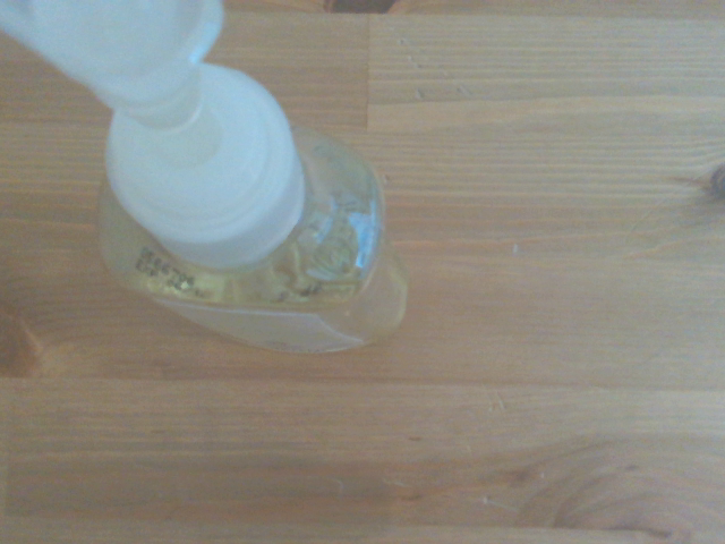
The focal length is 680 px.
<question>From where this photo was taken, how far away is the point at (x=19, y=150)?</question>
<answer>254 millimeters</answer>
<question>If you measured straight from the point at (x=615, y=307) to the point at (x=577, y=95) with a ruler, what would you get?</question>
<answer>80 millimeters</answer>
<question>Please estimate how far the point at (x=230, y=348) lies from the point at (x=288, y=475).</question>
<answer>48 millimeters</answer>
